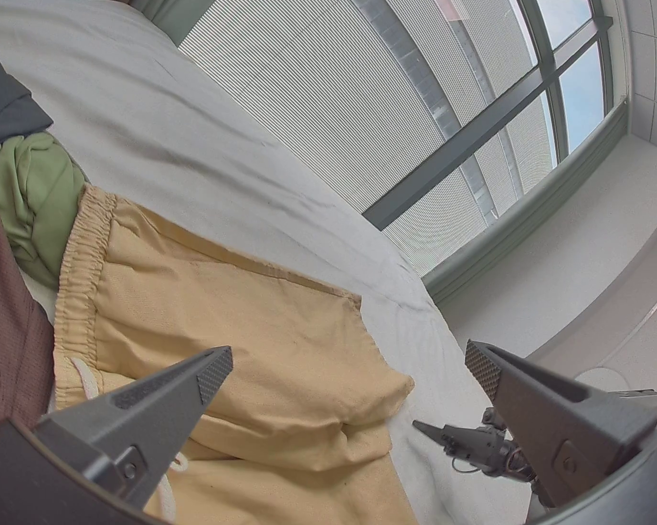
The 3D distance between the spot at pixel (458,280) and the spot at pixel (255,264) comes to 6 ft.
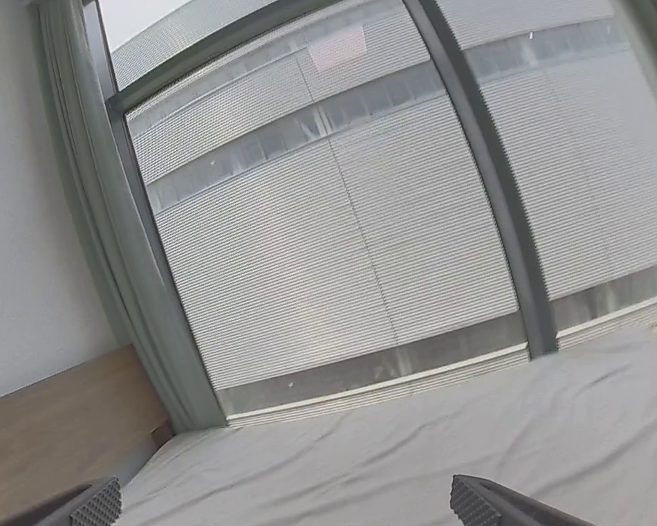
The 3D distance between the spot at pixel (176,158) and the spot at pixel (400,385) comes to 5 ft.
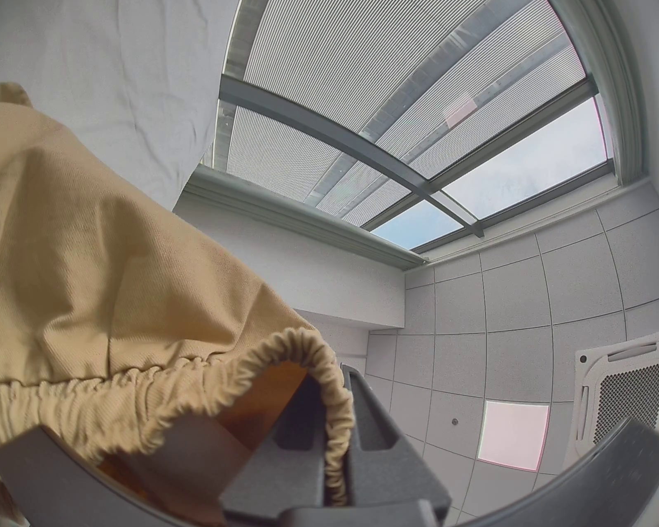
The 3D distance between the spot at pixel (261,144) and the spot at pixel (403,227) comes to 5 ft.
